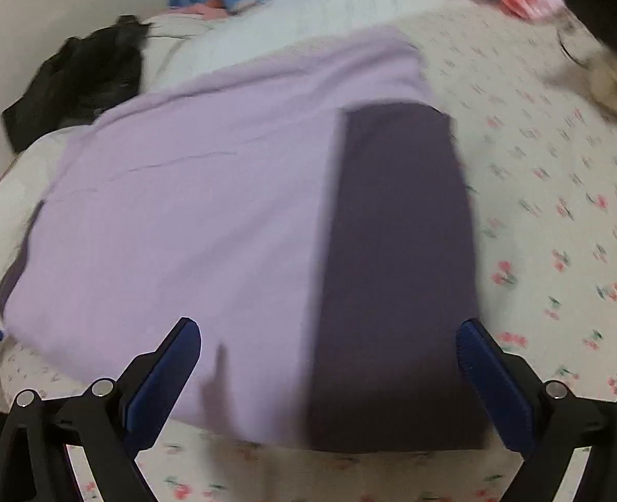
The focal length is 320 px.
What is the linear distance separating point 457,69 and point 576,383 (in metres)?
0.372

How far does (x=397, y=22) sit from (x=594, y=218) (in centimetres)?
49.6

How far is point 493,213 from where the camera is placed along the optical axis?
20.1 cm

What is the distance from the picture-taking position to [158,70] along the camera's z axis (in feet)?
2.288

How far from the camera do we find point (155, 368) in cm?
8.2

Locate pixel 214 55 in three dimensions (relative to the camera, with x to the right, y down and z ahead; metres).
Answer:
(-0.230, -0.452, 0.624)

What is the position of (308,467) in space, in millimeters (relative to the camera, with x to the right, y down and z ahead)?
(-2, 119, 145)

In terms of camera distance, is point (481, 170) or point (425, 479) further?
point (481, 170)

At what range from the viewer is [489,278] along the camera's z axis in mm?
176

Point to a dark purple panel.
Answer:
(395,278)

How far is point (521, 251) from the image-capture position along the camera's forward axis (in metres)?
0.178

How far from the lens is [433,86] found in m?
0.316

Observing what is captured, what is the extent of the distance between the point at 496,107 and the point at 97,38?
2.902 ft

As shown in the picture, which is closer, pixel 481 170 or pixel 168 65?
pixel 481 170

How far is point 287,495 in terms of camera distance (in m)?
0.137

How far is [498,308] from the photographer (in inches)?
6.42

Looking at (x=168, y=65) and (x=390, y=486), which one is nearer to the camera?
(x=390, y=486)

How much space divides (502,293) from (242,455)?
183 millimetres
